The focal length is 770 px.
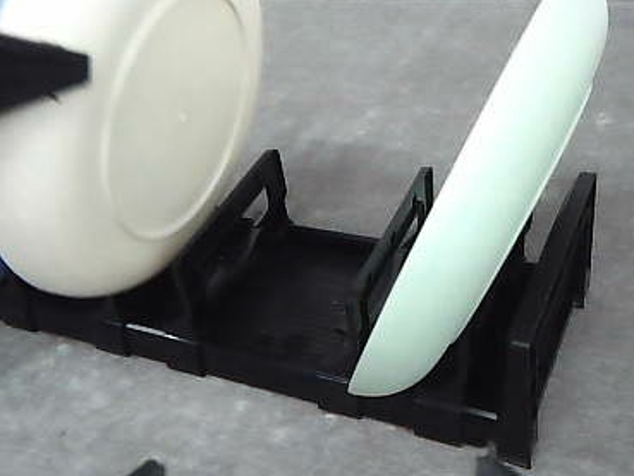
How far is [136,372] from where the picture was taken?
432mm

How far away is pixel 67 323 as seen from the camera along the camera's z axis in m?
0.455

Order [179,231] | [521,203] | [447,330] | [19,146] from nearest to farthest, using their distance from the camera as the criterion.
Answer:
[521,203], [447,330], [19,146], [179,231]

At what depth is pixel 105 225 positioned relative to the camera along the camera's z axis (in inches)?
13.25

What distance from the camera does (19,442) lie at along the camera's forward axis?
0.405 m

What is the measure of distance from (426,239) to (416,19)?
51.3 centimetres

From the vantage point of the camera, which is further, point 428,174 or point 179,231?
point 428,174

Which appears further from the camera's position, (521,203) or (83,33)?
(83,33)

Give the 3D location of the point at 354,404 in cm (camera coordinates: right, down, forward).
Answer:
(1.8, 8.1, 37.4)

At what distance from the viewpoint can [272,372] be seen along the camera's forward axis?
1.294ft

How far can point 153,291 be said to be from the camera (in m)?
0.449

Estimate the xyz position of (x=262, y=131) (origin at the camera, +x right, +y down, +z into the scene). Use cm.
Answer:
(-4.3, -8.3, 61.4)

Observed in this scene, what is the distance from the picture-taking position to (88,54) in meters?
0.299

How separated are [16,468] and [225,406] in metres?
0.111

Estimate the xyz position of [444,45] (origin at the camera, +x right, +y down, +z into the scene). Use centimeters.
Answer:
(10.7, -16.1, 67.1)

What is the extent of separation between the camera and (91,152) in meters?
0.315

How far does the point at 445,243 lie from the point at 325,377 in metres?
0.148

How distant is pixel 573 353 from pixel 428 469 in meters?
0.099

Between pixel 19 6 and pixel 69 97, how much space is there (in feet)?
0.116

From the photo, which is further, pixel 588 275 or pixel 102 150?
pixel 588 275

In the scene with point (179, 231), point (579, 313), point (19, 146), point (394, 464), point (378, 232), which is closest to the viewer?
point (19, 146)

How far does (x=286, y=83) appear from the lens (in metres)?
0.669

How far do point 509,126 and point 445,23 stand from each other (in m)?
0.486
